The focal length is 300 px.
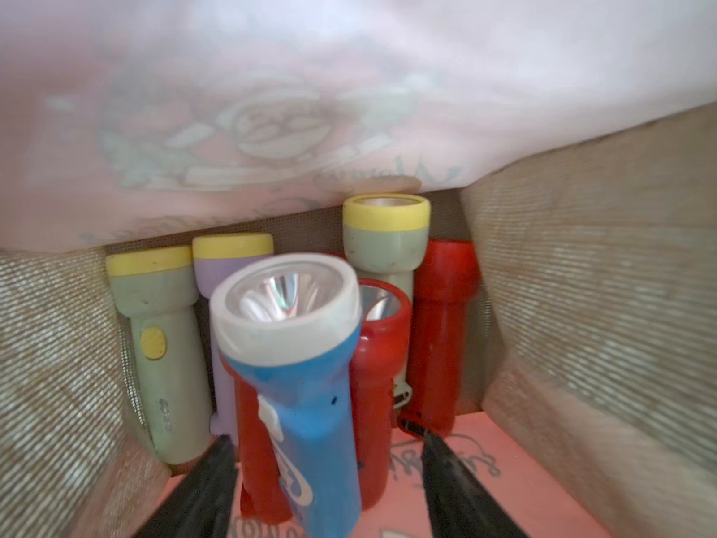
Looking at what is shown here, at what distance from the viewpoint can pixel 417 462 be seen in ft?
0.621

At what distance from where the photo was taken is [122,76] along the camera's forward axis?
5.1 cm

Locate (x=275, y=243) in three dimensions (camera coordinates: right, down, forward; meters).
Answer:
(-0.053, -0.015, 0.184)

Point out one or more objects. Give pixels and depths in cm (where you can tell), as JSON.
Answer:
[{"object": "mirror-bright reflector", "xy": [279, 297]}, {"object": "blue flashlight", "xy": [303, 395], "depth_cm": 9.6}]

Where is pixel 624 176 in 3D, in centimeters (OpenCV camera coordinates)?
(7.7, -2.5, 9.8)

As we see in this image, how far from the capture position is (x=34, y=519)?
0.079 m

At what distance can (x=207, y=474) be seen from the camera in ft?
0.228

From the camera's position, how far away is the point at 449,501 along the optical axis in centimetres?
7.7

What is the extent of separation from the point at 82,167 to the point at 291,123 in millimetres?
58

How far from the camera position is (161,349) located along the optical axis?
0.510 ft

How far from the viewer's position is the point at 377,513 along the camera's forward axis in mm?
165

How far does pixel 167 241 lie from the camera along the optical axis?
160mm

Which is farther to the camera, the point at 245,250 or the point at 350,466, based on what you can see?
the point at 245,250

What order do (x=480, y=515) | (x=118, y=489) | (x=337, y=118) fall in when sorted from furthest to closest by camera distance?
(x=118, y=489)
(x=337, y=118)
(x=480, y=515)

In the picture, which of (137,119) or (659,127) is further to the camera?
(659,127)

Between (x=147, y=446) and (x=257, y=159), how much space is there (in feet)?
0.510

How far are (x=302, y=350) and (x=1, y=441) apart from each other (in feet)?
0.315

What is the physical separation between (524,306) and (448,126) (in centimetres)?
7.6
